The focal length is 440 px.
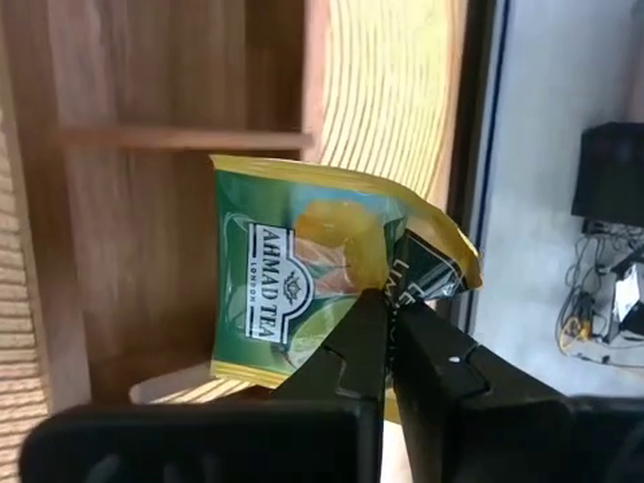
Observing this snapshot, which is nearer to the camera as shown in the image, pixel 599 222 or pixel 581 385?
pixel 599 222

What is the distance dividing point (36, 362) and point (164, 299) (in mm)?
44

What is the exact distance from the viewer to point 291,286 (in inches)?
4.41

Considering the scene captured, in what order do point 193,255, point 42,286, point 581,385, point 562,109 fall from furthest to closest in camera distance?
point 581,385, point 562,109, point 193,255, point 42,286

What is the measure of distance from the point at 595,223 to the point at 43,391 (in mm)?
2668

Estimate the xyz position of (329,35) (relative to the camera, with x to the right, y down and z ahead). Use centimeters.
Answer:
(0.3, -8.9, 18.8)

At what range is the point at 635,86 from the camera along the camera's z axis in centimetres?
225.5

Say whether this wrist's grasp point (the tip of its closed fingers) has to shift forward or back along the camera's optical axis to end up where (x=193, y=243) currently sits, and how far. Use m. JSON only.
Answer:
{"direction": "forward", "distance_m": 0.065}

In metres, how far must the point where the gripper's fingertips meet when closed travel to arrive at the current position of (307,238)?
0.029

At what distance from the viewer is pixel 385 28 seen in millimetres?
205

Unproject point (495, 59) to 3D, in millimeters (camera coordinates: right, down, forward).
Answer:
(98, -103, 239)

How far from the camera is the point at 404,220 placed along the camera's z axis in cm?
10.5

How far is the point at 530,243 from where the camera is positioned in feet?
6.471

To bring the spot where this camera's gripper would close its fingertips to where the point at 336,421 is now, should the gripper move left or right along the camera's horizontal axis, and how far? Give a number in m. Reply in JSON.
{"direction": "left", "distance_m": 0.017}

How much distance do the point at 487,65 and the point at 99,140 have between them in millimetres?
201

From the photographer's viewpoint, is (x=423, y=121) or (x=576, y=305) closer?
(x=423, y=121)

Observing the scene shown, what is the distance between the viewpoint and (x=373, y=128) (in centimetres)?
21.3

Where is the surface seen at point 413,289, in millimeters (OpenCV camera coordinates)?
(22, 11, 102)

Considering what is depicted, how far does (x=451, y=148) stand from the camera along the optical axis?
0.250 meters

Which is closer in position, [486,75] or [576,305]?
[486,75]

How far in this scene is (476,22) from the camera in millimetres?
239

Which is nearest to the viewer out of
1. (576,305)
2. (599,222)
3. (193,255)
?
(193,255)

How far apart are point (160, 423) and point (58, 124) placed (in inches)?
5.13

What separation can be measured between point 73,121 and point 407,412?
12.7cm

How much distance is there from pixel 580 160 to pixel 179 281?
2.358 m

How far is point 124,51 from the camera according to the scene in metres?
0.139

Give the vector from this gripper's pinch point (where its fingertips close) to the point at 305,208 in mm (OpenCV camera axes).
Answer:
(-22, -26, 2)
